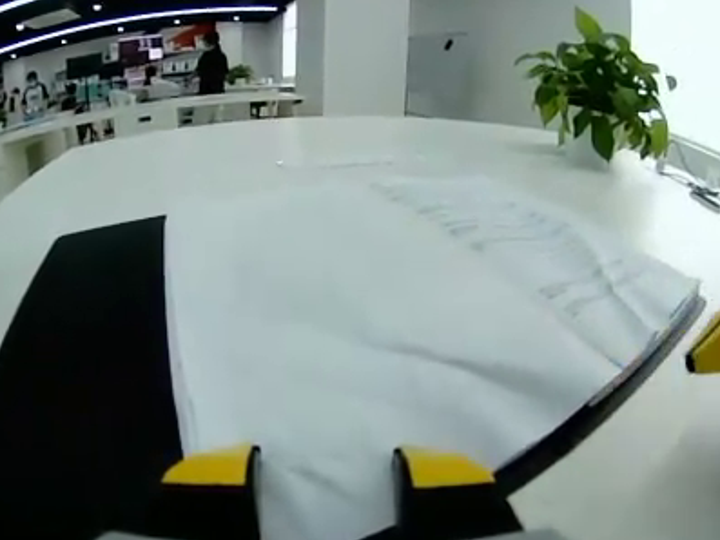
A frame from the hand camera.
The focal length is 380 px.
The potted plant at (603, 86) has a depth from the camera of sixty-four centimetres.
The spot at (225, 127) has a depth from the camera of eighty-four centimetres.
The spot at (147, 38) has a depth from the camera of three hundred sixty-eight centimetres.
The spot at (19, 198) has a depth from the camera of thirty-nine centimetres.
